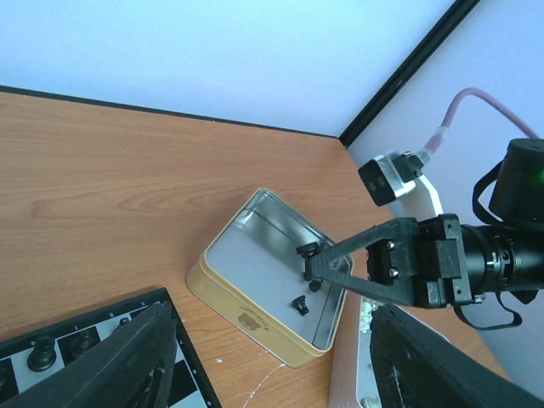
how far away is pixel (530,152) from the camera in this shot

9.3 inches.

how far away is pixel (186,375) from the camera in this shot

12.5 inches.

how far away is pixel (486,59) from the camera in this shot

26.7 inches.

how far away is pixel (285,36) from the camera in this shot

23.6 inches.

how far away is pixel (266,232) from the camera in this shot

20.6 inches.

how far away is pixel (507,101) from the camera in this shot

25.9 inches.

